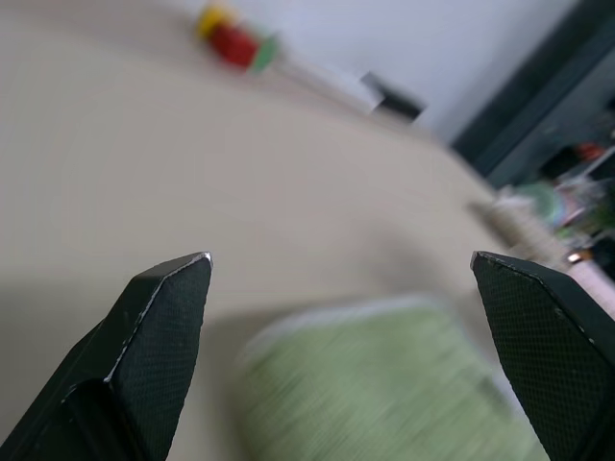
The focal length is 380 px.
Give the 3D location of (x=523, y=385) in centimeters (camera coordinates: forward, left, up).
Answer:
(7.8, -4.5, -3.2)

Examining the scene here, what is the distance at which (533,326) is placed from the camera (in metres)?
0.075

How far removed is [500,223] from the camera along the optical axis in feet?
1.835

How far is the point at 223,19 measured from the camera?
1.511ft

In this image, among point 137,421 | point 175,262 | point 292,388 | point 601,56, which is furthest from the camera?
point 601,56

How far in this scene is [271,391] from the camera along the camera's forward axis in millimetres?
154

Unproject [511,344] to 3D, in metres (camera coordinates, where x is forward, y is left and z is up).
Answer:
(0.083, -0.045, -0.025)

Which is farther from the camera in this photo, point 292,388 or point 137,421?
point 292,388

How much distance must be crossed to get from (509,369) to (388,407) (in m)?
0.093

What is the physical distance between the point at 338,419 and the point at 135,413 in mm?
108

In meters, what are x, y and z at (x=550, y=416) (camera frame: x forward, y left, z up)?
(0.070, -0.045, -0.035)

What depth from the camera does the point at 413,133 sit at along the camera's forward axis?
0.847 metres

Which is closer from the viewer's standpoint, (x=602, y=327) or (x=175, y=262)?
(x=602, y=327)

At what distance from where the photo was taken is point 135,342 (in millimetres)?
62

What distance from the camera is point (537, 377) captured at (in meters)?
0.073

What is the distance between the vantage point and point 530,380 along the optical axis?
0.075 meters

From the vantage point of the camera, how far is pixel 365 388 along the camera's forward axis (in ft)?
0.543

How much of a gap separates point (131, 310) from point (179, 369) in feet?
0.063

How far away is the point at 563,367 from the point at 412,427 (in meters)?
0.113

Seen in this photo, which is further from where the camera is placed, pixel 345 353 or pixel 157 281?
pixel 345 353

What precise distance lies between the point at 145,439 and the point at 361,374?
12.2 cm

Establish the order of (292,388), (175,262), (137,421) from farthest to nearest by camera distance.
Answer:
(292,388)
(175,262)
(137,421)
